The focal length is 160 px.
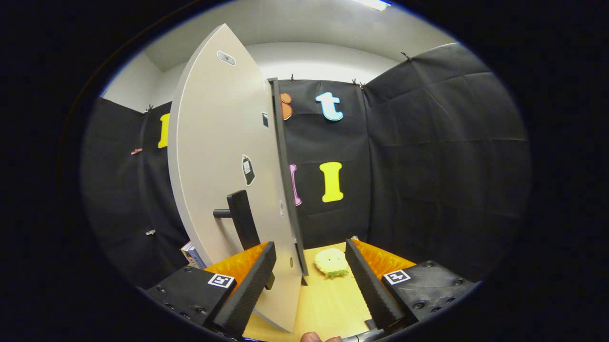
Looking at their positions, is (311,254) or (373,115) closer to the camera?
(311,254)

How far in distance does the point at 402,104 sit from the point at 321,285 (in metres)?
1.23

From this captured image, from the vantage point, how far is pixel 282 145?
0.47 m

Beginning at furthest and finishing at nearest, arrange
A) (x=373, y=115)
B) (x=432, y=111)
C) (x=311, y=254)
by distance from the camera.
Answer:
(x=373, y=115) > (x=311, y=254) > (x=432, y=111)

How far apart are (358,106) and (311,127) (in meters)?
0.46

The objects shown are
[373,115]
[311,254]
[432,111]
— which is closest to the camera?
[432,111]

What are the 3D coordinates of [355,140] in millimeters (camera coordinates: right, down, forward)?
(350, -307, 1083)

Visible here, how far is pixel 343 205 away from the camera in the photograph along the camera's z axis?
42.68 inches

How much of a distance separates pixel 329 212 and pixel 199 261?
0.89 meters

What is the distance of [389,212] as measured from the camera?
3.290ft

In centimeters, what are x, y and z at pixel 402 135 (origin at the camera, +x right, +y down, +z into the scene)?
(59.5, -30.2, 82.6)

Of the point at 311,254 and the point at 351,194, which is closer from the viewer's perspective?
the point at 311,254

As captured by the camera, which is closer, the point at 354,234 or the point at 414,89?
the point at 414,89

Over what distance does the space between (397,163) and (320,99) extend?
2.450 ft

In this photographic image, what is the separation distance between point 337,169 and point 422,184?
57.7cm

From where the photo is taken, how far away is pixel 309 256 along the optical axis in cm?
79.4

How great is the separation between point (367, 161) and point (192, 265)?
134.5 cm

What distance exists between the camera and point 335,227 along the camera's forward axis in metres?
1.08

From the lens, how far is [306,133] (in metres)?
1.01

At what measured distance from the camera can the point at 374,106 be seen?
1014 mm

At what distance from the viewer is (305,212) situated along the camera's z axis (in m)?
1.02

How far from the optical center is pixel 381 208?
1.07 m

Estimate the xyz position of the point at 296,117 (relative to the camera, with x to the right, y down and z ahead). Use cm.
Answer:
(-8.0, -46.4, 98.5)
